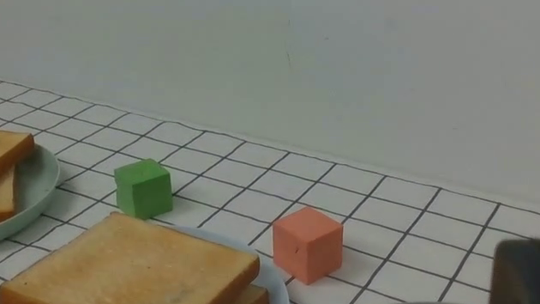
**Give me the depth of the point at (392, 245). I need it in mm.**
About 587 mm.

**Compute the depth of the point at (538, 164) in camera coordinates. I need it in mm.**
Its depth is about 622 mm.

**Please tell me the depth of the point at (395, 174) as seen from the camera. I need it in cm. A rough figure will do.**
I'd estimate 68 cm.

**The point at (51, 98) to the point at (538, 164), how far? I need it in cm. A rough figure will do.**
Straight line: 51 cm.

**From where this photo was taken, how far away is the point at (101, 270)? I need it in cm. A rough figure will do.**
48 cm or so.

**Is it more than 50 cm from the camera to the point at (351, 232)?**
yes

